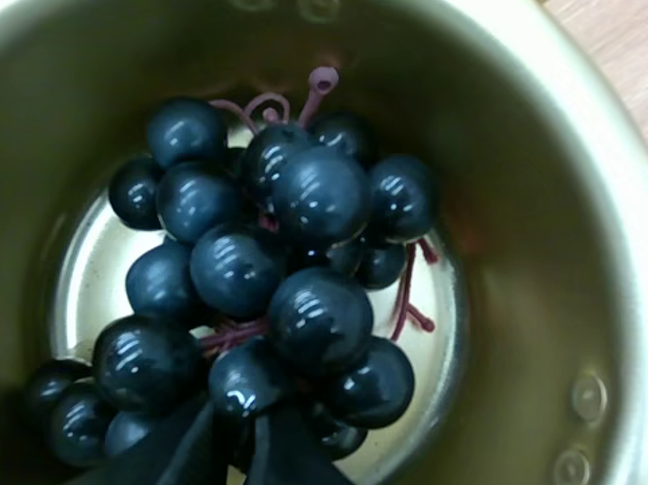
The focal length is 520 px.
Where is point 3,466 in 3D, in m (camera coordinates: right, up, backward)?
(-0.080, -0.056, -0.123)

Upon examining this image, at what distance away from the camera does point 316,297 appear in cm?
10.3

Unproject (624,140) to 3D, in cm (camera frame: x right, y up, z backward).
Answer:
(5.4, 1.8, -9.7)

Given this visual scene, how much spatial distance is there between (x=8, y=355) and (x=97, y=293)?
0.031 meters

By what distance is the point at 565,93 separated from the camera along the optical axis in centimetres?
9.9

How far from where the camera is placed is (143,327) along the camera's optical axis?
4.44 inches

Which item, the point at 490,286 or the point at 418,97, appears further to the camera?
the point at 490,286

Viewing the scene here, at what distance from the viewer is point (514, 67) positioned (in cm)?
10.1

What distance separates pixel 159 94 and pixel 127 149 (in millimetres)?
24

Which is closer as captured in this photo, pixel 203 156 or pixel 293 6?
pixel 293 6

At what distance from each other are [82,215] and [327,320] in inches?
3.93

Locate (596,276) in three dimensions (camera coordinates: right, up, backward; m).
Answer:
(0.054, -0.007, -0.105)

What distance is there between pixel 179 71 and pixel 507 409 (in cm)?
12.3

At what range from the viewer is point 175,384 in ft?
0.365

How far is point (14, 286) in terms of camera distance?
5.72 inches

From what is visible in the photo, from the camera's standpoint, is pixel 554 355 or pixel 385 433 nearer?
pixel 554 355

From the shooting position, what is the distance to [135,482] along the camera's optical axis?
0.217ft

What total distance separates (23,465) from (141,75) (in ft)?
0.345

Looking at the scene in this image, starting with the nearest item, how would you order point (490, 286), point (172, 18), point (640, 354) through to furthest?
1. point (640, 354)
2. point (172, 18)
3. point (490, 286)

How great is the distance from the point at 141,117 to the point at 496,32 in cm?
10.0

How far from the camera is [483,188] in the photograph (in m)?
0.135

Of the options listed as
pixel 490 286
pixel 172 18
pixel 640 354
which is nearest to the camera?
pixel 640 354

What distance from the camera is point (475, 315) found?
0.162m
